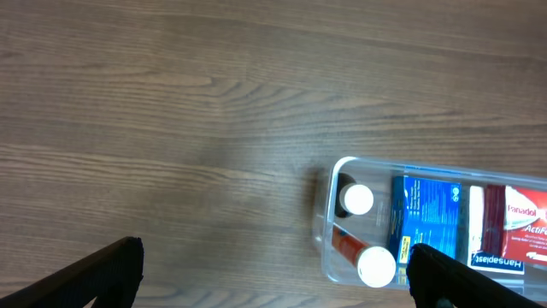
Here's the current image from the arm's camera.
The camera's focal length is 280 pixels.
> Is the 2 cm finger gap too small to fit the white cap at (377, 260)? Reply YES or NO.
YES
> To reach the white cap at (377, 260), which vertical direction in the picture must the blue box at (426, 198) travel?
down
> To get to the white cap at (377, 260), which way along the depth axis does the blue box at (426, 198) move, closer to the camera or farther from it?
closer
